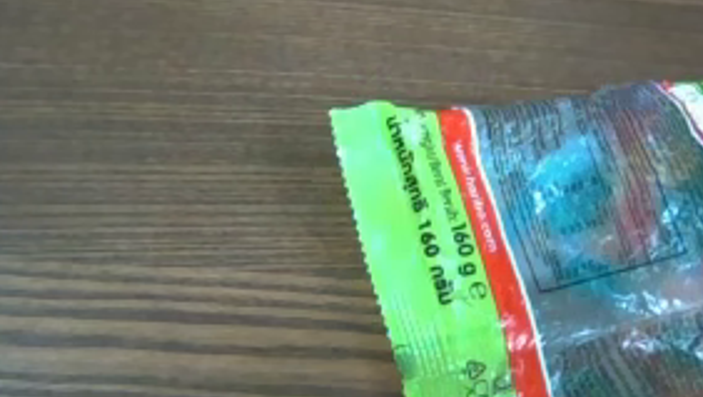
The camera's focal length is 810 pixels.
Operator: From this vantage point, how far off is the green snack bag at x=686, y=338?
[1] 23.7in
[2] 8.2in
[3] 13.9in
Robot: 2
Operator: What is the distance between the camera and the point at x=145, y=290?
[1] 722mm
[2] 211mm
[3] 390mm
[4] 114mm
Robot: 2
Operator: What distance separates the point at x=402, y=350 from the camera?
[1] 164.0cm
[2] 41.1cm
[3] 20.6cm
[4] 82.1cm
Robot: 3
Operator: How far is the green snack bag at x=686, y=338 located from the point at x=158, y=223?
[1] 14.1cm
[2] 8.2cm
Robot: 1
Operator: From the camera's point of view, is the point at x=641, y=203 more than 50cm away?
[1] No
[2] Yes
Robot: 1
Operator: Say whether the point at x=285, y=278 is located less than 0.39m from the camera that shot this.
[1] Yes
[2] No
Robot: 1
